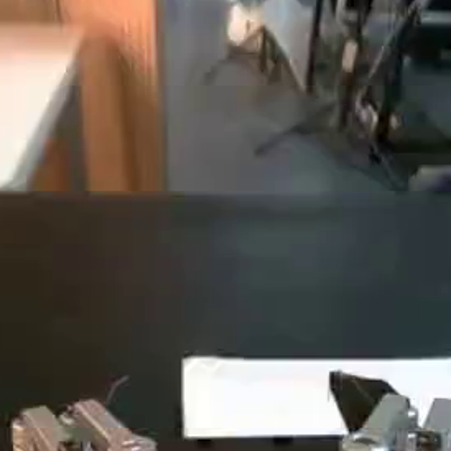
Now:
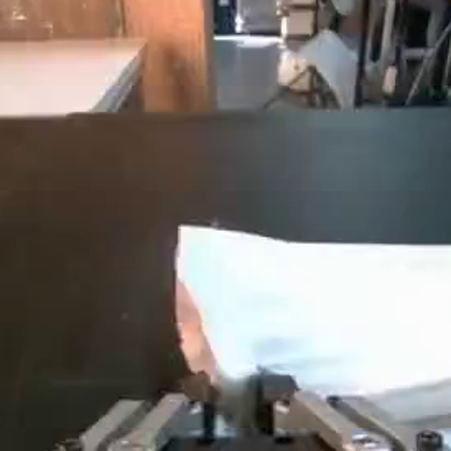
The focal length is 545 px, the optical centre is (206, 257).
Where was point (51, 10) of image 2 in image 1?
out of view
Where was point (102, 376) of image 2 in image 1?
out of view
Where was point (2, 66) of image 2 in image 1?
out of view
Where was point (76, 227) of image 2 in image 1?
out of view
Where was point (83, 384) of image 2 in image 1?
out of view
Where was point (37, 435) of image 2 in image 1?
out of view
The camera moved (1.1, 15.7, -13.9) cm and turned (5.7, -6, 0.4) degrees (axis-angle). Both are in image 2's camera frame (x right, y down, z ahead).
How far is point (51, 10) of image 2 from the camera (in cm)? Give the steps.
In image 1: out of view, so can't triangulate
Estimated depth ≈ 127.0 cm
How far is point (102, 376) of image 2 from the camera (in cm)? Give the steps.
In image 1: out of view, so can't triangulate
Estimated depth ≈ 25.3 cm
